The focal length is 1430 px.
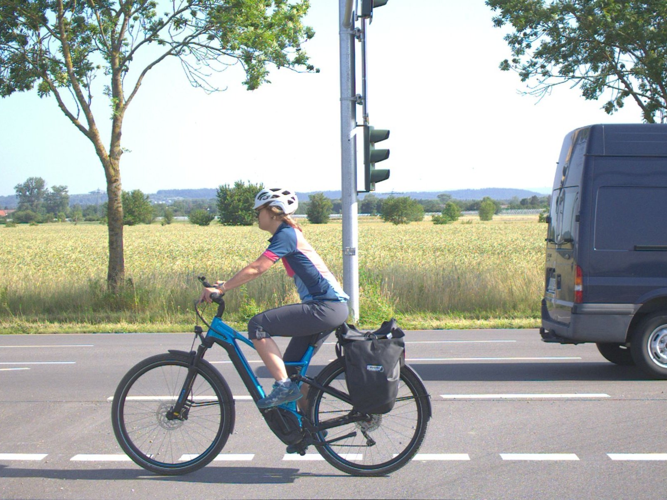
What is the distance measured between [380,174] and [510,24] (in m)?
11.6

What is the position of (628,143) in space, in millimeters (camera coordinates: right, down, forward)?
(2963, -1066, 14334)

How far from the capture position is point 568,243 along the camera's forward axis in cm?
1414

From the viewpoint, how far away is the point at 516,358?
1711cm

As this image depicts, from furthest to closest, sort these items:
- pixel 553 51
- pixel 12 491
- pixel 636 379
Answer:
pixel 553 51 → pixel 636 379 → pixel 12 491

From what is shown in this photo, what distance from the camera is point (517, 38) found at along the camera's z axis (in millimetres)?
35266

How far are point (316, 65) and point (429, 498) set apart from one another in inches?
1092

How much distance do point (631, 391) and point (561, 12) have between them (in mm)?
19405

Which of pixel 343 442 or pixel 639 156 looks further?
pixel 639 156

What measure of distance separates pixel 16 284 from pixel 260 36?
37.2 feet

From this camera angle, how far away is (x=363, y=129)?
2501cm

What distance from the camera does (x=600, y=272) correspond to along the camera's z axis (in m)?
14.1

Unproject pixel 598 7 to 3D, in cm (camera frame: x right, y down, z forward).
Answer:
(594, -539, 3196)

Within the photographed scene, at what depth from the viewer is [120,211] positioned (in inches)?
1312

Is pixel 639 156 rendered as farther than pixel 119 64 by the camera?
No

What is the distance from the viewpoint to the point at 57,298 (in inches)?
1313

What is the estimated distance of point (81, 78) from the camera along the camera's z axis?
3618 centimetres

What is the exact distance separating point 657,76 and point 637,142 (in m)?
19.2

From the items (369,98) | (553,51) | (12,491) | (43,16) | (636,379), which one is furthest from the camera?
(553,51)

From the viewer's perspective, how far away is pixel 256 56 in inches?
1355

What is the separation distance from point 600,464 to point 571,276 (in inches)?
205

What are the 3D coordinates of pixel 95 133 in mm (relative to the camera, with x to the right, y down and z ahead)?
(-5552, -2698, 33361)

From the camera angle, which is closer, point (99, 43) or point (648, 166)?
point (648, 166)
